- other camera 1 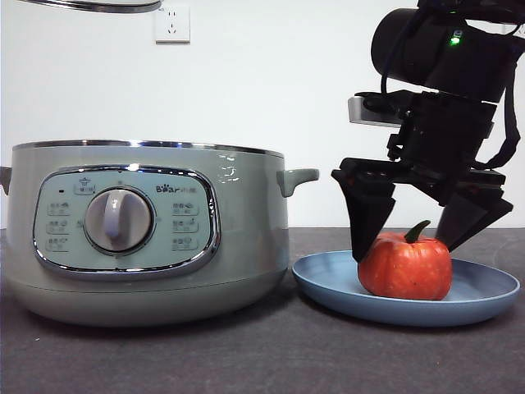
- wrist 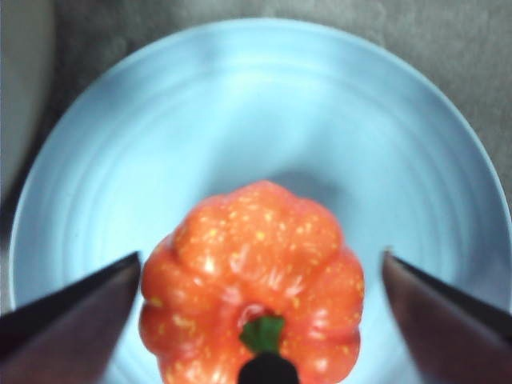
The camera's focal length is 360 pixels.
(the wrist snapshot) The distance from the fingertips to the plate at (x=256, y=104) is 7.7 cm.
